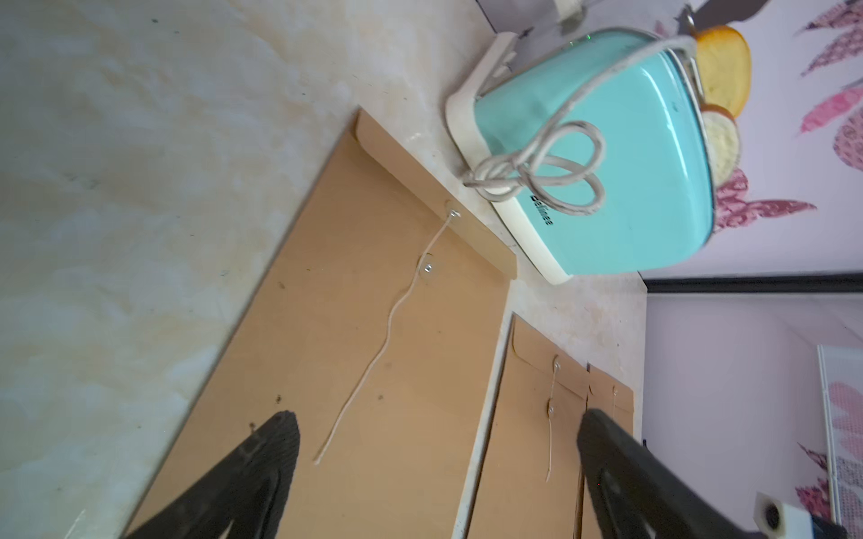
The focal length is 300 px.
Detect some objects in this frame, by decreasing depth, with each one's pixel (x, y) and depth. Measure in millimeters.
1. brown paper envelope: [514, 499], 331 mm
2. turquoise toaster: [656, 210], 285 mm
3. bread slice: [723, 59], 267 mm
4. bread slice: [723, 144], 254 mm
5. brown paper envelope: [395, 465], 236 mm

